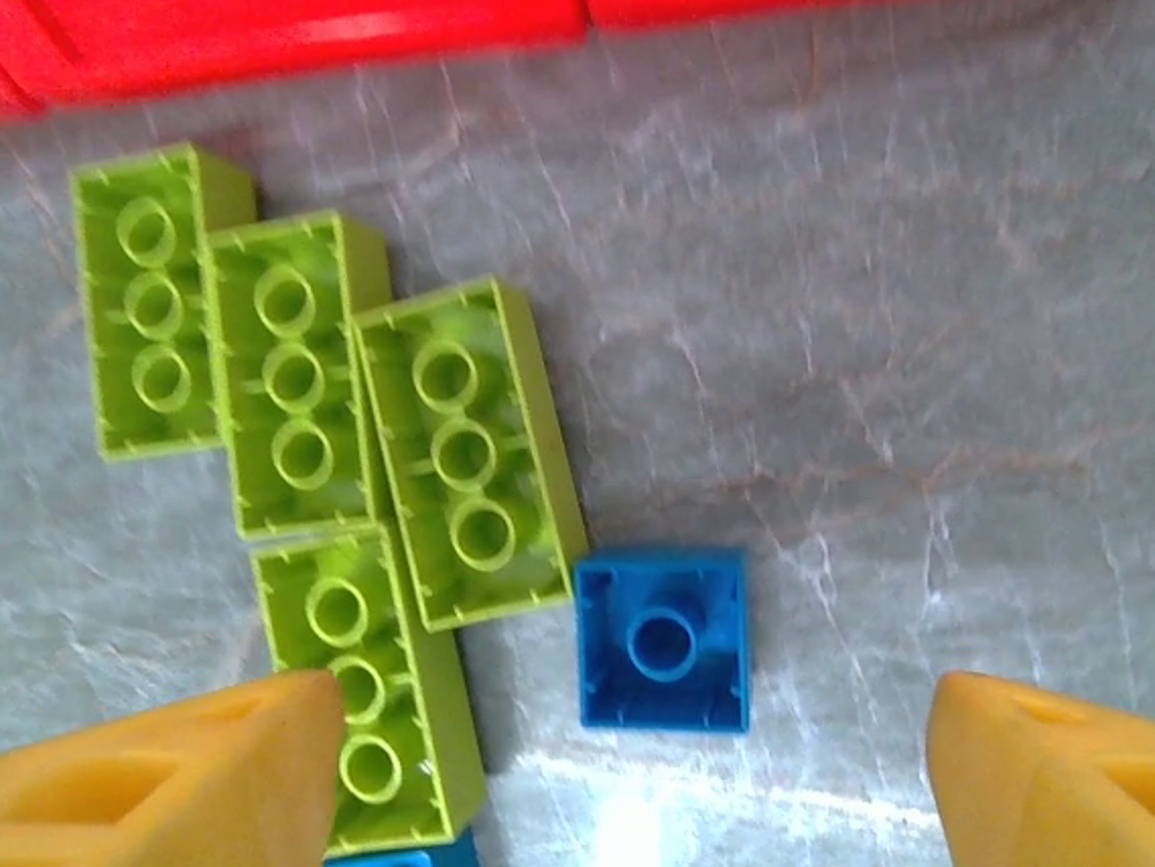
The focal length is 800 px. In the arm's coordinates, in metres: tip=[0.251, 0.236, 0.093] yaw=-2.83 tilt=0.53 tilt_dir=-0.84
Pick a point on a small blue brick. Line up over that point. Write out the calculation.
Small blue brick: at (662, 642)
Spot straight below the gripper: (710, 602)
Gap right in the picture ≈ -0.009 m
Gap up in the picture ≈ -0.008 m
Picture right, in the arm's axes = (cos(yaw), sin(yaw)) = (cos(-2.83), sin(-2.83)) = (-0.952, -0.307)
Picture up, in the arm's axes = (-sin(yaw), cos(yaw)) = (0.307, -0.952)
Move = gap right * picture right + gap up * picture up = -0.009 * (-0.952, -0.307) + (-0.008) * (0.307, -0.952) = (0.006, 0.010) m
Target = tip + move = (0.251, 0.236) + (0.006, 0.010) = (0.257, 0.246) m
Distance to move = sqrt(0.006^2 + 0.010^2) = 0.012 m
Already lined up (within 0.02 m)? 0.012 < 0.02, so yes
